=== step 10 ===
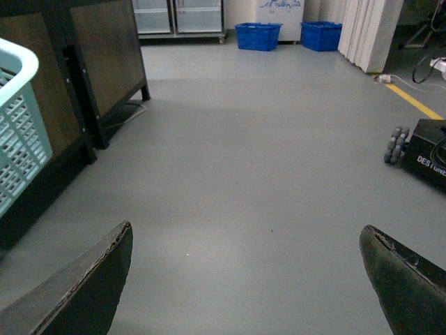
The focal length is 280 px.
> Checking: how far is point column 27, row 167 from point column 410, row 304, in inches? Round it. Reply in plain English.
A string stretched from point column 27, row 167 to point column 410, row 304 would measure 20 inches.
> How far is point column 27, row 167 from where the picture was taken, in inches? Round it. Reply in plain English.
Point column 27, row 167 appears at a camera distance of 17 inches.
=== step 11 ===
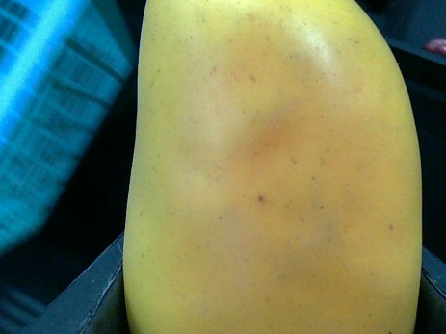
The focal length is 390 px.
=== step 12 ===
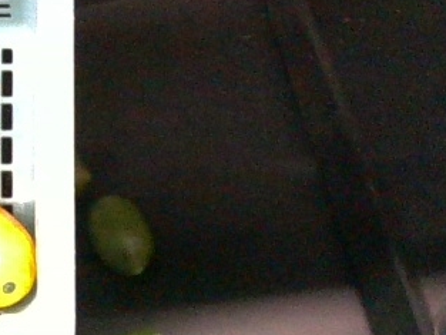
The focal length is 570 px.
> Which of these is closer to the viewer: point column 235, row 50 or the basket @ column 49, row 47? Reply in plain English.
Of point column 235, row 50 and the basket @ column 49, row 47, the shallower in depth is the basket @ column 49, row 47.
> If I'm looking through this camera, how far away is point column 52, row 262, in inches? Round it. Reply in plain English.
The estimated depth of point column 52, row 262 from the camera is 10 inches.
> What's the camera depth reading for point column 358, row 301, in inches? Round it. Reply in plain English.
The depth of point column 358, row 301 is 20 inches.
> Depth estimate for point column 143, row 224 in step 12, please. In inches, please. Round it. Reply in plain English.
The camera is separated from point column 143, row 224 in step 12 by 19 inches.
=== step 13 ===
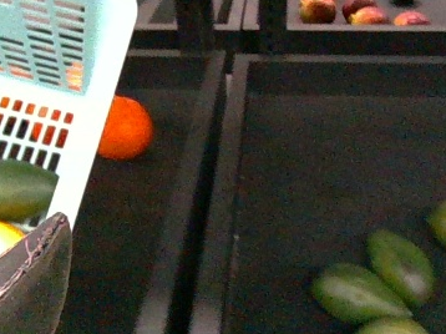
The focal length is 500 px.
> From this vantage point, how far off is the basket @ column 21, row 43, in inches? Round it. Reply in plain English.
By my estimate, the basket @ column 21, row 43 is 18 inches from the camera.
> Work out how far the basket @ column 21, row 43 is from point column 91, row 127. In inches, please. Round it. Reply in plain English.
The Euclidean distance from the basket @ column 21, row 43 to point column 91, row 127 measures 7 inches.
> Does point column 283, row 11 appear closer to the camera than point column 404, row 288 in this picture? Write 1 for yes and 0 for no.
0
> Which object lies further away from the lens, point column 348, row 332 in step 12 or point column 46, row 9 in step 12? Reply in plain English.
Comparing how far point column 348, row 332 in step 12 and point column 46, row 9 in step 12 are from the camera, the farther is point column 348, row 332 in step 12.
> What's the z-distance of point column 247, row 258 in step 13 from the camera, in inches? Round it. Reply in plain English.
Measured from the camera, point column 247, row 258 in step 13 is 22 inches away.
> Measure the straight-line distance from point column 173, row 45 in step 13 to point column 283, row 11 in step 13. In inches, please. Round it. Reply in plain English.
The vector from point column 173, row 45 in step 13 to point column 283, row 11 in step 13 has a length of 8 inches.
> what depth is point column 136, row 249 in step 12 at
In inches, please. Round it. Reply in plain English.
By my estimate, point column 136, row 249 in step 12 is 18 inches from the camera.
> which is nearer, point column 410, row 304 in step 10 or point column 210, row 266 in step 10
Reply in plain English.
Checking point column 410, row 304 in step 10 against point column 210, row 266 in step 10, the one with less depth is point column 410, row 304 in step 10.
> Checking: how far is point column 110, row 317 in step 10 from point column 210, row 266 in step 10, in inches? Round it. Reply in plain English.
In the real scene, point column 110, row 317 in step 10 and point column 210, row 266 in step 10 are separated by 26 inches, point to point.
